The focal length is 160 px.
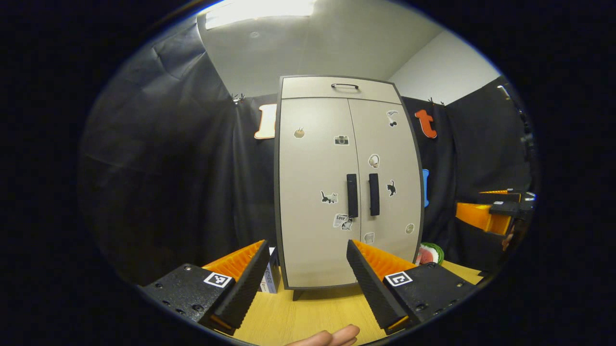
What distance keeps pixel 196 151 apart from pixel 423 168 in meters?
1.304

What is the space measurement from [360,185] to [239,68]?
221.9 centimetres

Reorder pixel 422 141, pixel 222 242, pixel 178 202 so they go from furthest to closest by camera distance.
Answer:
1. pixel 422 141
2. pixel 222 242
3. pixel 178 202

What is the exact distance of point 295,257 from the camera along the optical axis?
0.419 m

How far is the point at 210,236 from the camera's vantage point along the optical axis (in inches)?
22.68

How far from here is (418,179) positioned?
439 millimetres

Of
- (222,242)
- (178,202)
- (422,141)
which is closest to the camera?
(178,202)

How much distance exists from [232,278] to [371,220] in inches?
17.74

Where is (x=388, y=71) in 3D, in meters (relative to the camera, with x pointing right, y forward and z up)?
(1.185, 1.514, 1.713)

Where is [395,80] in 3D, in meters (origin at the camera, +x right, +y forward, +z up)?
(1.340, 1.622, 1.648)

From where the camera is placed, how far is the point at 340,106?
1.589 feet

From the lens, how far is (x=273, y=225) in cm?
84.5

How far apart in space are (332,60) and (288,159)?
203.7 centimetres

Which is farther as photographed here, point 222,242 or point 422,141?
point 422,141

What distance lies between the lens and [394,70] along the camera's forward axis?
1.453 metres

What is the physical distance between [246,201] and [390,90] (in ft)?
3.263

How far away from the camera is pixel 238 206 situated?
2.728 feet

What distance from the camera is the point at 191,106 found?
43.4 centimetres

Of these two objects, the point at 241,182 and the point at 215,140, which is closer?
the point at 215,140

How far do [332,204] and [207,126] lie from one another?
68.5 cm

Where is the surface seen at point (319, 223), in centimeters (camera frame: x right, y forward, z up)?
(3.5, 43.1, -16.1)

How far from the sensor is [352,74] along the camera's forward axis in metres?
1.755
